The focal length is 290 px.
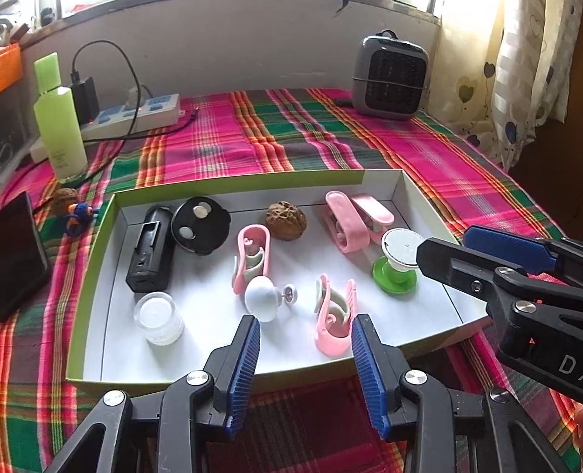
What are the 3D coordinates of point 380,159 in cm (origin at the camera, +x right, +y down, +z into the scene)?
(10.2, -9.0, 31.3)

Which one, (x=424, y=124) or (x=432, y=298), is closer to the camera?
(x=432, y=298)

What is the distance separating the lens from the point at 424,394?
6.4cm

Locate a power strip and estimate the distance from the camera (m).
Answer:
(127,114), 0.335 m

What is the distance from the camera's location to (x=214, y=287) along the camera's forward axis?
0.18m

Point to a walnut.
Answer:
(285, 221)

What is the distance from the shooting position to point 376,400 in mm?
70

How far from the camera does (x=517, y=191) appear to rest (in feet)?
1.02

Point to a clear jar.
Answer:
[158, 313]

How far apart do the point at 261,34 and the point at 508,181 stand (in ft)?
1.67

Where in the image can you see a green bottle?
(60,129)

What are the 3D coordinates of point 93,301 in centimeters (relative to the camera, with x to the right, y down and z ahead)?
(-12.0, 3.8, 14.0)

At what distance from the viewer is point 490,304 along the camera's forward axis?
0.285 feet

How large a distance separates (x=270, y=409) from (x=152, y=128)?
37.4cm

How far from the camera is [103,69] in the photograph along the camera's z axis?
0.40 metres

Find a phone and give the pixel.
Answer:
[14, 255]

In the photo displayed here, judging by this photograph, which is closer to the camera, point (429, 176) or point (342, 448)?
point (342, 448)

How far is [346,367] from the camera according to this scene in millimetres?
128

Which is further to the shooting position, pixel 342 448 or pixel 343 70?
pixel 343 70

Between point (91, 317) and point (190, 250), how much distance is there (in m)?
0.08

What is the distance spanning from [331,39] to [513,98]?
404 mm

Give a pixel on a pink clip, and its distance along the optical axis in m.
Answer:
(333,315), 0.154 m

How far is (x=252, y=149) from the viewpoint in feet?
0.98
